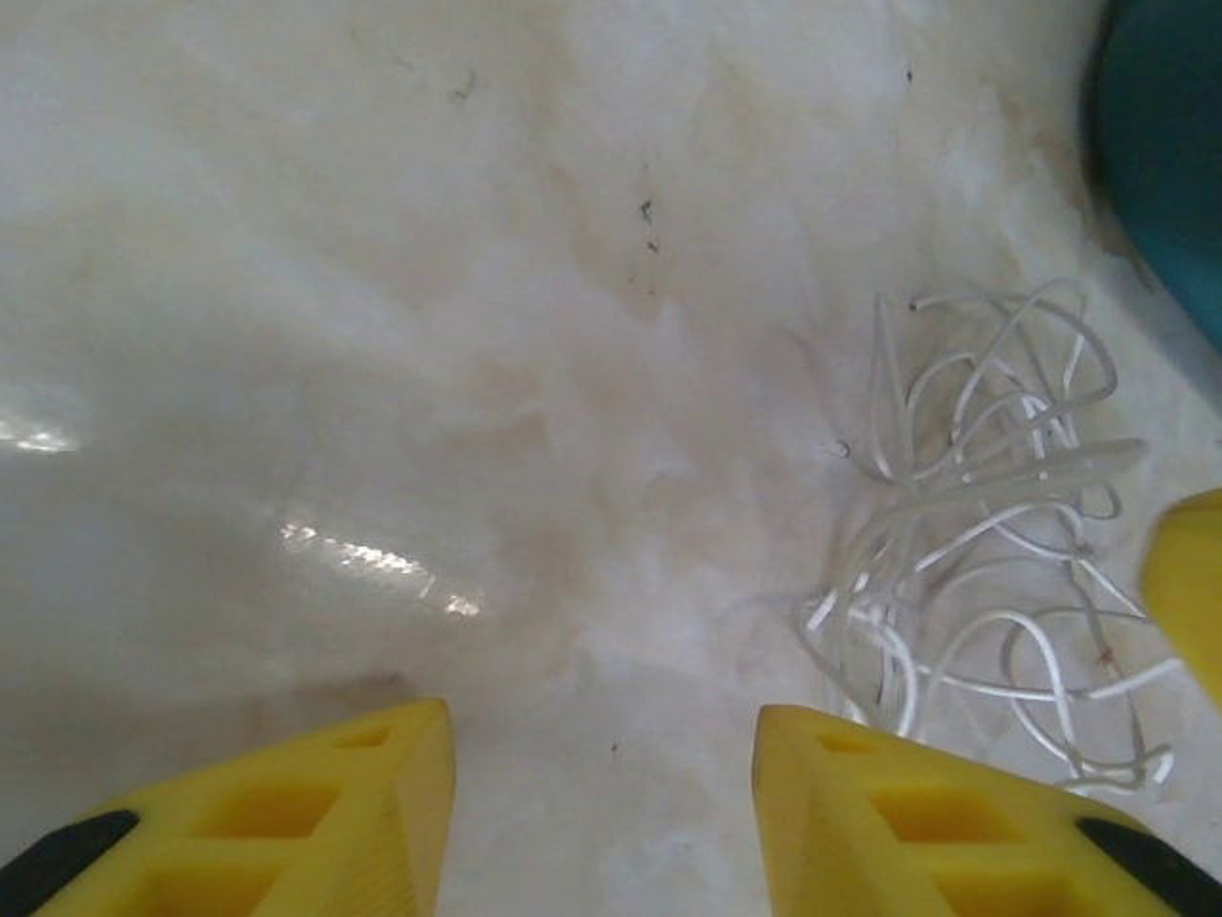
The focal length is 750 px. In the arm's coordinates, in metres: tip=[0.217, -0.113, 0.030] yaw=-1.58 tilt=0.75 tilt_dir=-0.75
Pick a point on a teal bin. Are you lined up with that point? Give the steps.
Teal bin: at (1156, 119)
Where the gripper would land if it went straight down: (534, 706)
Error right in the picture: about 0.147 m
Error up in the picture: about 0.121 m
Picture right, in the arm's axes = (cos(yaw), sin(yaw)) = (cos(-1.58), sin(-1.58)) = (-0.009, -1.000)
Picture up, in the arm's axes = (-sin(yaw), cos(yaw)) = (1.000, -0.009)
Move = error right * picture right + error up * picture up = 0.147 * (-0.009, -1.000) + 0.121 * (1.000, -0.009) = (0.120, -0.148) m
Goal = tip + move = (0.217, -0.113) + (0.120, -0.148) = (0.337, -0.261) m
Length of the move = sqrt(0.120^2 + (-0.148)^2) = 0.191 m
Lined up (within 0.02 m)? 0.191 >= 0.02, so no
